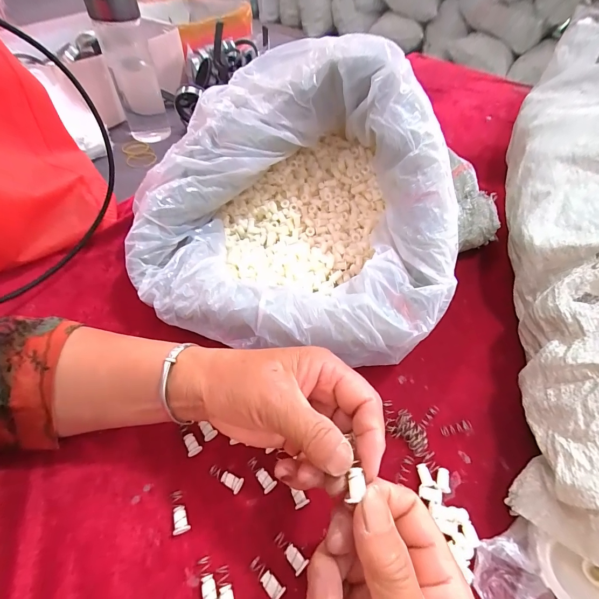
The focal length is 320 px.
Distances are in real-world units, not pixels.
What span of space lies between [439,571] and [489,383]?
203 millimetres

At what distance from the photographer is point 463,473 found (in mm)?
260

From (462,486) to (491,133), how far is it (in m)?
0.67

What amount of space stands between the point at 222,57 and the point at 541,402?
0.78m

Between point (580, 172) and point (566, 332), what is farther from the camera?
point (580, 172)

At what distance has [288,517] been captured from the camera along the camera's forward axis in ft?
0.76

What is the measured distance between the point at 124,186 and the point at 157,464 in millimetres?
439

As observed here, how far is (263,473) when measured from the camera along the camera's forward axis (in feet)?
0.81

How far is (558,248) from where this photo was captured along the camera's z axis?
1.018 ft

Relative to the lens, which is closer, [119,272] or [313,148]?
[119,272]

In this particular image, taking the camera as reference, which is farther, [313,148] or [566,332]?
[313,148]

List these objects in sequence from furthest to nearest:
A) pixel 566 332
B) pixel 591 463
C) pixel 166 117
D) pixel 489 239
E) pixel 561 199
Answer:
1. pixel 166 117
2. pixel 489 239
3. pixel 561 199
4. pixel 566 332
5. pixel 591 463

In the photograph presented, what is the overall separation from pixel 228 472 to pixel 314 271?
0.22 metres

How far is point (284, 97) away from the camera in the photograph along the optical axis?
0.34 metres

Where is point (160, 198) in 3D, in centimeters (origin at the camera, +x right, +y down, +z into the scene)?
(-13.6, -9.9, 30.9)

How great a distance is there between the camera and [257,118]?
35.6cm

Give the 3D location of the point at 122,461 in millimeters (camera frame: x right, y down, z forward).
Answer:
(-141, 129, 252)

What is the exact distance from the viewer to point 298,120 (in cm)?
36.6

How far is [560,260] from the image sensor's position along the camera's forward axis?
1.017 ft

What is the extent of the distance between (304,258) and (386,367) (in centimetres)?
15.4

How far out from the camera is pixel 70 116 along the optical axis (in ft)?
1.62

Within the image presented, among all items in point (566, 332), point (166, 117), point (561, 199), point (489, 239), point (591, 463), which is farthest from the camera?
point (166, 117)

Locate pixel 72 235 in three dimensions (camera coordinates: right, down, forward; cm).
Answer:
(-27.6, -7.8, 38.4)
